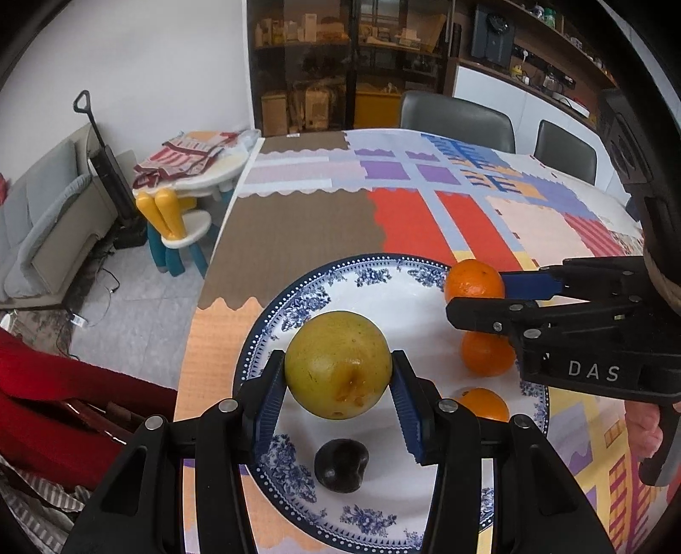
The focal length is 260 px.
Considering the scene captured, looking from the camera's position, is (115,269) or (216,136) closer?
(216,136)

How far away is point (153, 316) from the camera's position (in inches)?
40.20

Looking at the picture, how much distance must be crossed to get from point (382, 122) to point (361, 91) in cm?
17.7

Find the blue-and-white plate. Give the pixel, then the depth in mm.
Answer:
[375,273], 208 mm

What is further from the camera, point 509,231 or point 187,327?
point 187,327

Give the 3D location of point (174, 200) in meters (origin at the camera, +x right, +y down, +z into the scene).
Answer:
(-0.635, -0.348, 0.835)

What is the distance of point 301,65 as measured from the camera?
0.829 m

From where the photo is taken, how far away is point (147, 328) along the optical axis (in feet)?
3.208

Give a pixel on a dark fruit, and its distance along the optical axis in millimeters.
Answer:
[341,465], 104 millimeters

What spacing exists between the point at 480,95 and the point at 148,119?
174.7 cm

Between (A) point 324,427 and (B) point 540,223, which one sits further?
(B) point 540,223

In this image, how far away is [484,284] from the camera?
0.435 feet

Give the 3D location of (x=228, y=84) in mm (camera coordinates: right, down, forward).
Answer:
(-574, -1081, 974)

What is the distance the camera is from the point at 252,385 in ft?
0.293

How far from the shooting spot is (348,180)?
329 millimetres

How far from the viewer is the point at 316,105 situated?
98.0cm

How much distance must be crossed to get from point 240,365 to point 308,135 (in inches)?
18.75

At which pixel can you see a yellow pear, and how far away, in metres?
(339,365), 0.089 metres

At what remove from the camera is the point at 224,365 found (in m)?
0.162

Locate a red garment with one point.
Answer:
(53, 375)

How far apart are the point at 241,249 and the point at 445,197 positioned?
263 mm
